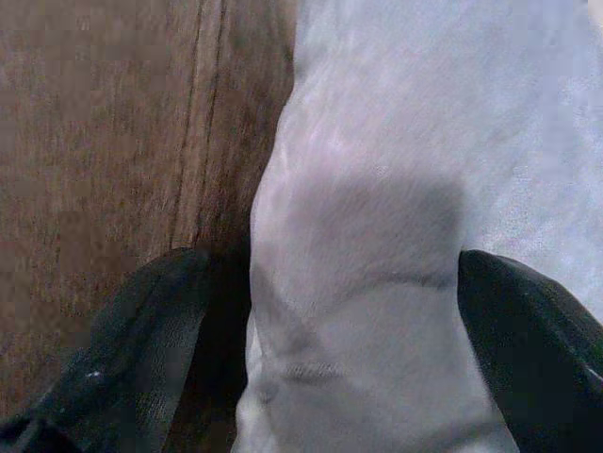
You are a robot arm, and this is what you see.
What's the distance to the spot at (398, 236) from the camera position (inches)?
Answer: 3.9 in from the camera.
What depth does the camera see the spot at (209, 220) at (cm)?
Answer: It's roughly 12.4 cm from the lens.
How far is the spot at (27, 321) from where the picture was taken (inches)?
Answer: 3.8 in from the camera.
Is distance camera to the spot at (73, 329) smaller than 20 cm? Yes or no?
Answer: yes
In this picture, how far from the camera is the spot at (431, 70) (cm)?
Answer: Around 10.5 cm.
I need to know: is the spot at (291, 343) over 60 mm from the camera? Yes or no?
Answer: yes
